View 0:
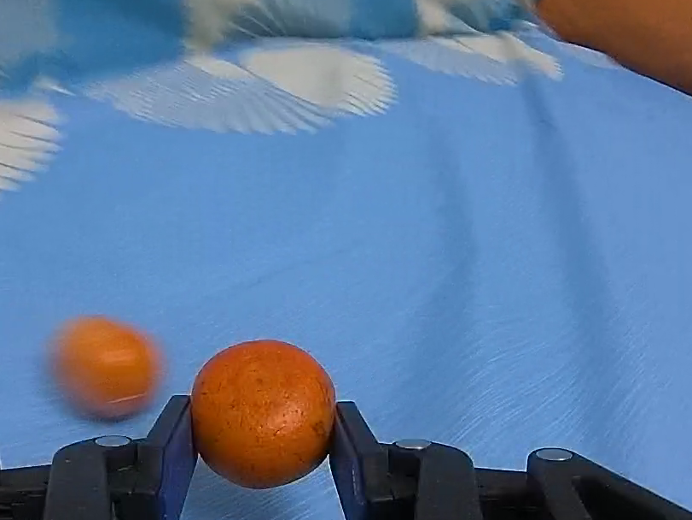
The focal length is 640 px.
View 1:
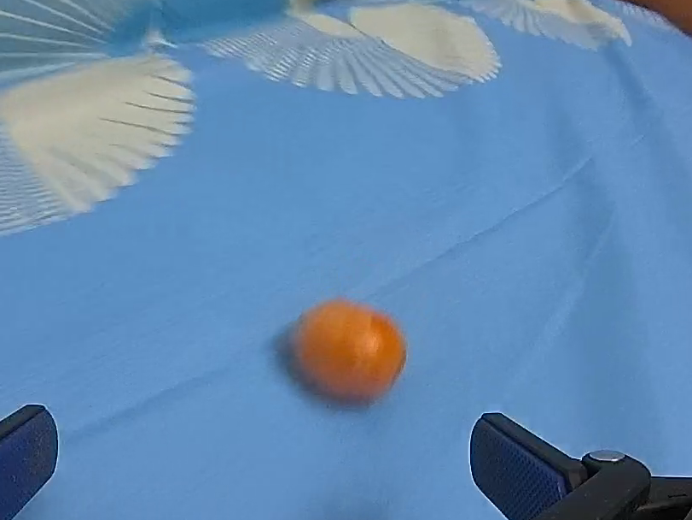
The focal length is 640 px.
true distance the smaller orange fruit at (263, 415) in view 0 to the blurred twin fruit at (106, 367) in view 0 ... 101 mm
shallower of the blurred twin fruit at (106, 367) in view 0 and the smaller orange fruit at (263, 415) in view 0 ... The smaller orange fruit
